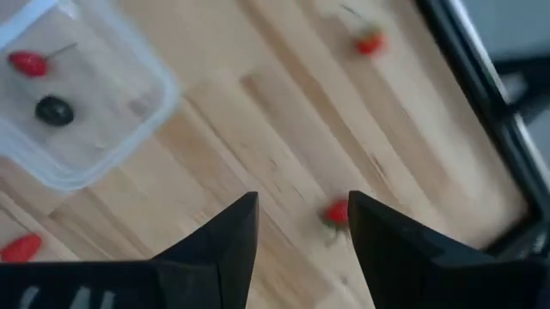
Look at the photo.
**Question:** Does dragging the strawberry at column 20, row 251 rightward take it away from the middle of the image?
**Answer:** No.

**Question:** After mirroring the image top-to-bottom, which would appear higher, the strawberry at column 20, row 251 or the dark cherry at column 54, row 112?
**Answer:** The strawberry.

